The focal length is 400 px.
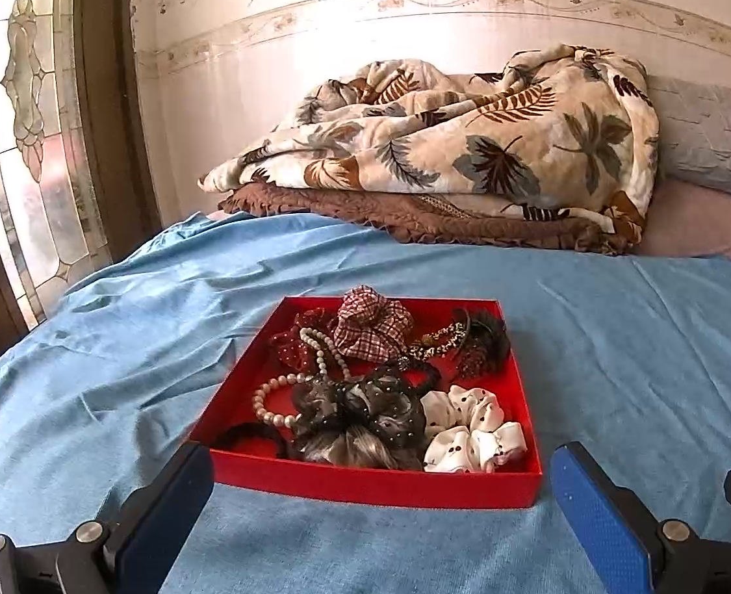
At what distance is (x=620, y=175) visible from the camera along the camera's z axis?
0.574 m

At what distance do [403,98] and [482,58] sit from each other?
26.7 centimetres

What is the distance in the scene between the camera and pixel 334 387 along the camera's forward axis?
0.269m

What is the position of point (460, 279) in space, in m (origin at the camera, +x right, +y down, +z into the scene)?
(0.130, -0.026, 0.540)

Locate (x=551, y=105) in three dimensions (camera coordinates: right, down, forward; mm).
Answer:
(321, -344, 590)

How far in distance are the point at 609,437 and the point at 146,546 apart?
0.315 metres

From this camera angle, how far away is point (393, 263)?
0.588 metres

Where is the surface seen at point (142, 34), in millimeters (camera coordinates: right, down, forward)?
(-738, -879, 949)

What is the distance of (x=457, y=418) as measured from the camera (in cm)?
26.8

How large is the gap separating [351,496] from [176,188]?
1.316m

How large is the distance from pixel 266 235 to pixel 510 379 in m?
0.552

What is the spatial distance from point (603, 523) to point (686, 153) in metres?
0.759

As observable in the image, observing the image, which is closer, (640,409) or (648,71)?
(640,409)

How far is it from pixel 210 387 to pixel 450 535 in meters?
0.255

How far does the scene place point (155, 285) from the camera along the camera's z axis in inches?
23.04

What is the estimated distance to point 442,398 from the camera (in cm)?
28.0

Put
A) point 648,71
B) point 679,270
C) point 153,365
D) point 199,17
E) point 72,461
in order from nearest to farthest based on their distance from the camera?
point 72,461
point 153,365
point 679,270
point 648,71
point 199,17

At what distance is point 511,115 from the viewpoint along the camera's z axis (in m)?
0.611

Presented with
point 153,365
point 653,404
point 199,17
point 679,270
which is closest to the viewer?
point 653,404

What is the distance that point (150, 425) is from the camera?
0.971 ft

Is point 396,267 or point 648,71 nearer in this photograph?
point 396,267

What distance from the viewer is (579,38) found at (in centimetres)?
71.6

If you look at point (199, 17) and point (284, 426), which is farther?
point (199, 17)
